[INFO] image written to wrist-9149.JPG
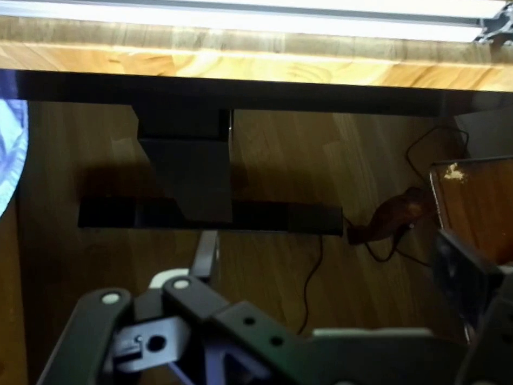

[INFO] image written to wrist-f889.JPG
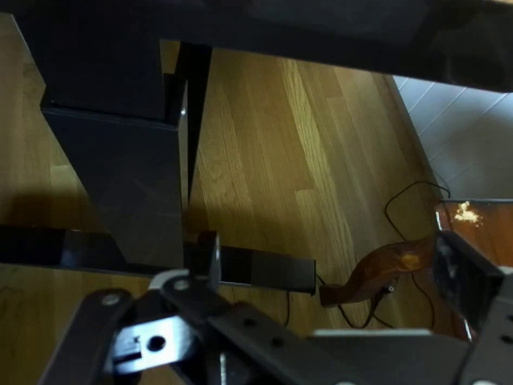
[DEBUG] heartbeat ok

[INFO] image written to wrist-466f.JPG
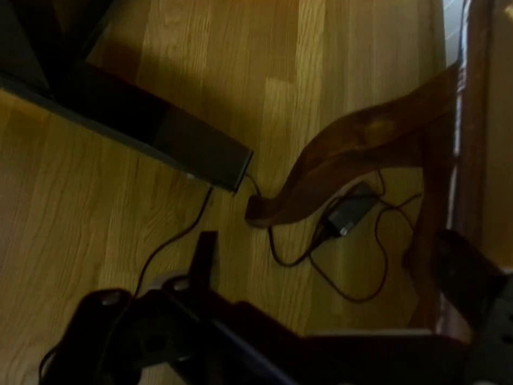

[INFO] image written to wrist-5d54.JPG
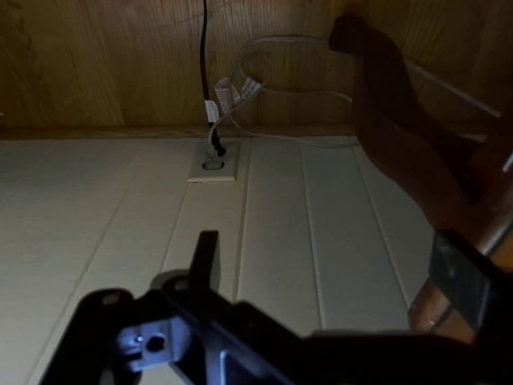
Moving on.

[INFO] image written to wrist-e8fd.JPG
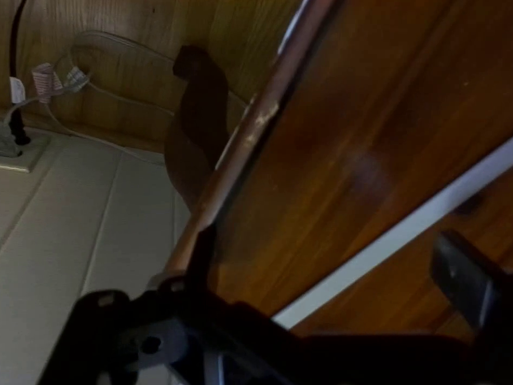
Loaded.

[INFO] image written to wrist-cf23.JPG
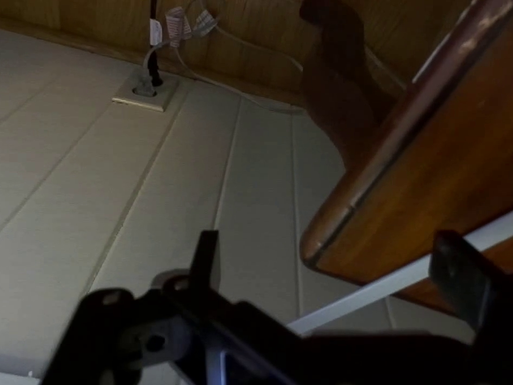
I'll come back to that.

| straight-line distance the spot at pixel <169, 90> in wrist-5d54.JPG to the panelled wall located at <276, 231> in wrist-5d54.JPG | 31.2 centimetres |
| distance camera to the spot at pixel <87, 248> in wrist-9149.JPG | 103.5 centimetres |
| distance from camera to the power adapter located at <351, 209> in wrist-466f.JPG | 71.7 centimetres |
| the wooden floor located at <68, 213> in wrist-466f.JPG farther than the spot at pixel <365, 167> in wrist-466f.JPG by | 28.4 centimetres |
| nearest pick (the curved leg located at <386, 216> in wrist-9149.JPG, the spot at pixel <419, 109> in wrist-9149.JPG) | the spot at pixel <419, 109> in wrist-9149.JPG |
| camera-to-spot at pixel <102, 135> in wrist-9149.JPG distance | 112.1 centimetres |
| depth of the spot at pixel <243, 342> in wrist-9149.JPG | 8.4 centimetres |
